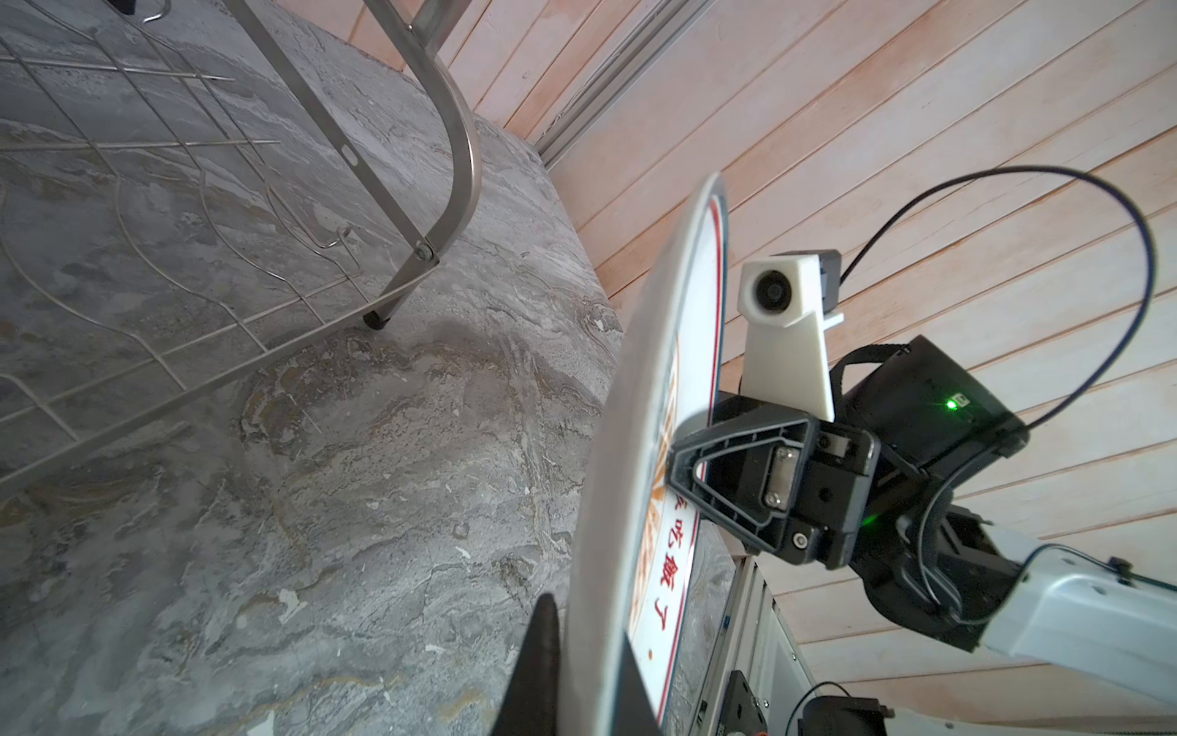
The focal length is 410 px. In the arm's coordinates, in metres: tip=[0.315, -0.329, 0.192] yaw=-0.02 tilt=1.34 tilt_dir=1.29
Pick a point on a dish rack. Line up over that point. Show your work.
Dish rack: at (325, 289)
Where the gripper would land: (290, 695)
Offset right in the image: about -0.071 m, ignoring height (the point only appears right of the landing spot because of the viewpoint)
Offset up in the image: about 0.199 m
Image right, in the arm's axes = (cos(yaw), sin(yaw)) = (cos(-0.02), sin(-0.02)) = (1.000, -0.020)
Image up, in the arm's axes = (-sin(yaw), cos(yaw)) = (0.020, 1.000)
Move = offset right * image right + offset up * image up = -0.071 * (1.000, -0.020) + 0.199 * (0.020, 1.000) = (-0.067, 0.200) m
Goal = tip + move = (0.315, -0.329) + (-0.067, 0.200) = (0.248, -0.129) m
Length of the move = sqrt((-0.067)^2 + 0.200^2) = 0.211 m
Lined up already (within 0.02 m)? 0.211 >= 0.02, so no
